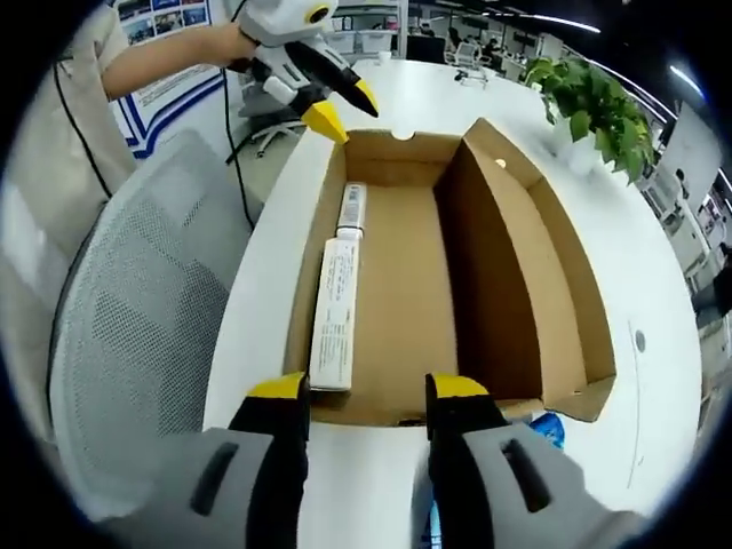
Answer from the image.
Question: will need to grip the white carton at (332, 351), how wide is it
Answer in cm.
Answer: Approximately 2.6 centimeters.

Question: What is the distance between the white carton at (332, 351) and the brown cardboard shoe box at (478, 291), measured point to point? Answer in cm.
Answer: Roughly 14.5 centimeters in a straight line.

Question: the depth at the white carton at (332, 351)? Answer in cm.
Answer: About 14.8 centimeters.

